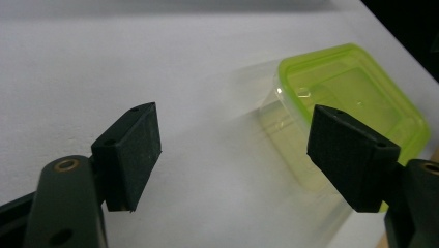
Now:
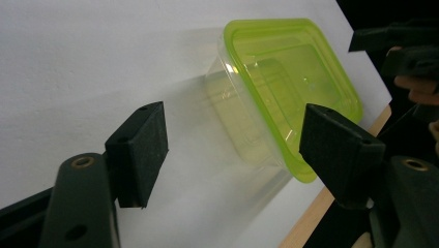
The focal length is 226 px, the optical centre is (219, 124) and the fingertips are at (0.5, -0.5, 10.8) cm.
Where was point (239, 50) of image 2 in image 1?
[292, 82]
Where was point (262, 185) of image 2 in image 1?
[326, 214]
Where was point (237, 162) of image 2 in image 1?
[299, 191]
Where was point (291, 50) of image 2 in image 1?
[340, 76]
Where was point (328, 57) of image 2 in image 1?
[380, 78]
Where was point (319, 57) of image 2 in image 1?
[370, 79]
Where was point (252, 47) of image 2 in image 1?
[303, 78]
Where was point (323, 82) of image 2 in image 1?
[379, 103]
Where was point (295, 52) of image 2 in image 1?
[345, 77]
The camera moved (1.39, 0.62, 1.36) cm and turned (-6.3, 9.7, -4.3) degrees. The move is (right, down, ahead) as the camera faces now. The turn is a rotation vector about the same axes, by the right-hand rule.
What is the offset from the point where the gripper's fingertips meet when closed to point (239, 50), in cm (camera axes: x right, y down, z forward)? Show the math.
Match in image 1: (292, 82)
Lens distortion: small
Corrected for the turn = (292, 82) rotated by (6.3, -9.7, 4.3) degrees = (257, 62)
Shift in x = 257 − 239 = 18 px
Pixels from centre = 257 − 219 = 38 px
Depth = (focal length × move right − pixels from centre × move ahead) ÷ shift = (226 × 1.39 − 38 × 1.36) ÷ 18 = (314.14 − 51.68) ÷ 18 = 262.46 ÷ 18 = 14.6 cm
Right of the camera = (x − centre x) × depth ÷ focal length = (239 − 219) × 14.6 ÷ 226 = 1.3 cm
Down from the camera = (y − centre y) × depth ÷ focal length = (50 − 124) × 14.6 ÷ 226 = -4.8 cm
Offset = (right, down, depth) − fingertips = (1.3, -4.8, 14.6) − (0.5, -0.5, 10.8) = (0.8, -4.3, 3.8) cm
Would the fingertips close on that exact spot? no
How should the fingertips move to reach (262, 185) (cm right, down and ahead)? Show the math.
Match in image 1: (326, 214)
Lens distortion: small, but there's too little parallax to triangulate reliably
Depth ≈ 18.1 cm
Right of the camera = (x − centre x) × depth ÷ focal length = (262 − 219) × 18.1 ÷ 226 = 3.4 cm
Down from the camera = (y − centre y) × depth ÷ focal length = (185 − 124) × 18.1 ÷ 226 = 4.9 cm
Offset = (right, down, depth) − fingertips = (3.4, 4.9, 18.1) − (0.5, -0.5, 10.8) = (2.9, 5.4, 7.3) cm
Would the fingertips close on that exact spot? no
